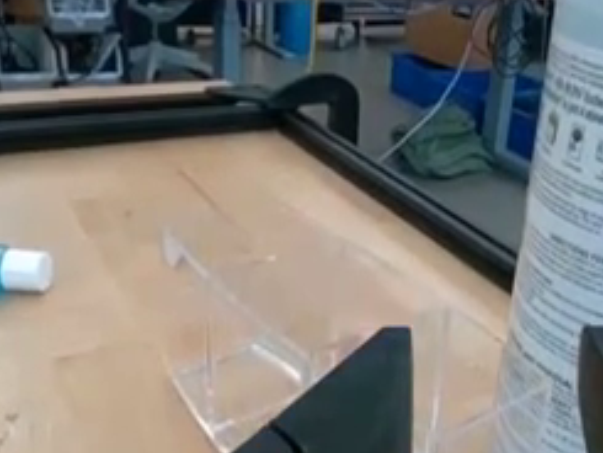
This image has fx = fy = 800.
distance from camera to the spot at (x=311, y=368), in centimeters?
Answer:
39.9 centimeters.
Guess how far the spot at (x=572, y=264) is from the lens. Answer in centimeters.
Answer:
25.6 centimeters.
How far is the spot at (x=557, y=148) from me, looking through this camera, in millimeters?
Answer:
255 millimeters.
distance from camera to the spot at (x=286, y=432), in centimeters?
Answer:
7.4 centimeters.
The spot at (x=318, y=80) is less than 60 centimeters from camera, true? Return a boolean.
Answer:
False
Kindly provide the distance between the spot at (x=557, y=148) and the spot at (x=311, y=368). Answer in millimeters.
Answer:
190 millimeters.
